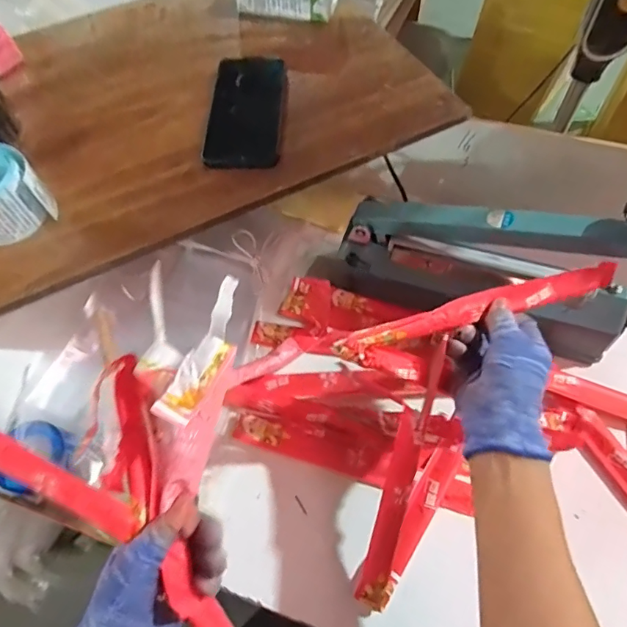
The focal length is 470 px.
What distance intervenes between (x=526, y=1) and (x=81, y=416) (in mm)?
1400

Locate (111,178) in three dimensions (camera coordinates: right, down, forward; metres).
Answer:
(-0.201, -0.134, 0.464)

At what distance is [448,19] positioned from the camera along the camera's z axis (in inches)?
80.01

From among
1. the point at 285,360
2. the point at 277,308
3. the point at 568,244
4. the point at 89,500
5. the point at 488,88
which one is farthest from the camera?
the point at 488,88

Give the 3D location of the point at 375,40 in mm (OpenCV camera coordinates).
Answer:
(74, -326, 559)

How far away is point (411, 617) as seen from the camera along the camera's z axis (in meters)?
0.409

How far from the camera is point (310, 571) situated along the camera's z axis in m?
0.429

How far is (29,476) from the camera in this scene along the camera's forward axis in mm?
332

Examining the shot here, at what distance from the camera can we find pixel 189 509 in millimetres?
341

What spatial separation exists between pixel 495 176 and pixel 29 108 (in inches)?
21.26

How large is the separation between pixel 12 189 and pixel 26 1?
0.665 meters

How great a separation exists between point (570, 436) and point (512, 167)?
1.018ft

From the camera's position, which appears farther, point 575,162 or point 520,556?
point 575,162

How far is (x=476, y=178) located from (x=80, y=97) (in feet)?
1.553

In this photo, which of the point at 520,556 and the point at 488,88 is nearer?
the point at 520,556

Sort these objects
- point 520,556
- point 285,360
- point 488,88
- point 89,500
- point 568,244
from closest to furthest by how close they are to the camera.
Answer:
point 520,556
point 89,500
point 568,244
point 285,360
point 488,88

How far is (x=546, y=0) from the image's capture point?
1182 mm

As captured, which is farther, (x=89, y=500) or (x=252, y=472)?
(x=252, y=472)

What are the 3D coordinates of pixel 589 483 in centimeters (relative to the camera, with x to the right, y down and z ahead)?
(26.9, 16.6, 45.5)

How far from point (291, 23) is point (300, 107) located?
0.577ft

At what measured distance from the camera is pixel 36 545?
60.4 cm

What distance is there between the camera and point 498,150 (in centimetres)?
54.4

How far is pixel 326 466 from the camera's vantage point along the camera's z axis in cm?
46.8
